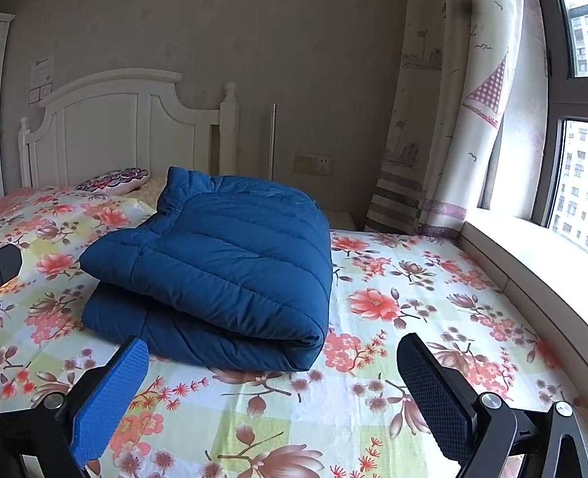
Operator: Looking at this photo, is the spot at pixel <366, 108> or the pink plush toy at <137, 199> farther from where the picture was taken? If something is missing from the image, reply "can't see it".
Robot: can't see it
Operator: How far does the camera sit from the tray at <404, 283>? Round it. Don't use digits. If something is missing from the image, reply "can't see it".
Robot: can't see it
Operator: How far is the bed at <393, 322> from me, looking through this camera? Round it. Don't use digits. If something is missing from the image, reply "can't see it".
Robot: thirty-four centimetres
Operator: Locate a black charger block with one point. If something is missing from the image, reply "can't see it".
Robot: can't see it
Operator: Is the distance from the camera to the spot at pixel <497, 294> smaller than the distance from the camera to the spot at pixel <255, 157>? Yes or no?
Robot: yes
